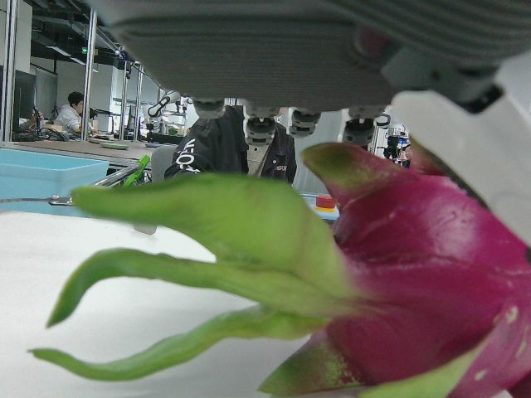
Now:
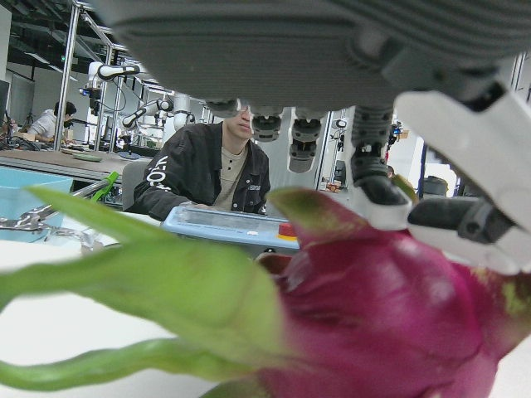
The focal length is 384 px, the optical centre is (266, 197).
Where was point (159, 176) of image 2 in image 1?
[188, 158]
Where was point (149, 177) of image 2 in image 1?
[178, 160]
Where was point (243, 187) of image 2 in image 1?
[270, 168]
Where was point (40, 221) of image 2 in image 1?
hidden
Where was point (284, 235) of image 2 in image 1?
[322, 207]
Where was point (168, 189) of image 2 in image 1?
[198, 171]
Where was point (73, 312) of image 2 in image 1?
hidden
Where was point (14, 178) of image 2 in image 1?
[55, 163]
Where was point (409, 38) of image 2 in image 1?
on the gripper
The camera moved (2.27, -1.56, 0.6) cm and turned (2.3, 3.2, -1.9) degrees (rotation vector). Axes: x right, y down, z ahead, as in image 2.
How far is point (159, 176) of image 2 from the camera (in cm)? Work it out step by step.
Match in image 1: (188, 158)
Lens distortion: small
With the camera's turn undone = (188, 158) rotated by (-2.3, -3.2, 1.9) degrees = (167, 170)
Disparity in x = 167 - 159 = 8 px, too small to triangulate
Estimated depth ≈ 122.8 cm
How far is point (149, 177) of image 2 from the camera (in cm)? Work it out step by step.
Match in image 1: (178, 160)
Lens distortion: small
With the camera's turn undone = (178, 160) rotated by (-2.3, -3.2, 1.9) degrees = (156, 172)
Disparity in x = 156 - 149 = 7 px, too small to triangulate
Estimated depth ≈ 122.3 cm
